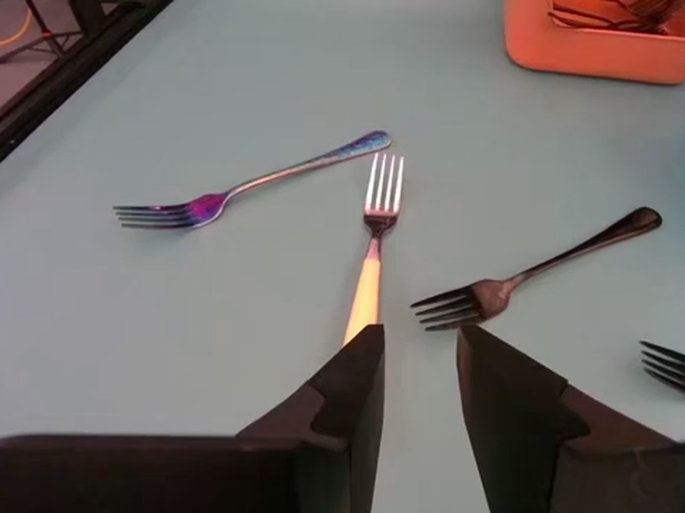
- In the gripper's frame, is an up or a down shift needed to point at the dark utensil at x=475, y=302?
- down
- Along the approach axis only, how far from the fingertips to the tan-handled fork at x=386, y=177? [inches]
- 9.9 in
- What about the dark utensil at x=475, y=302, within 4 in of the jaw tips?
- no
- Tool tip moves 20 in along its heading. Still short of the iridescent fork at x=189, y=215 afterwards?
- no
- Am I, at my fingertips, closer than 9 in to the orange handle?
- yes
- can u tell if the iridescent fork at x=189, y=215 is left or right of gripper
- left
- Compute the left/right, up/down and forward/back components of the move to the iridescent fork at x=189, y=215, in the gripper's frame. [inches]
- left 5.4 in, down 0.8 in and forward 8.1 in
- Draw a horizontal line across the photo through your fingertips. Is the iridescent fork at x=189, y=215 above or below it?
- above
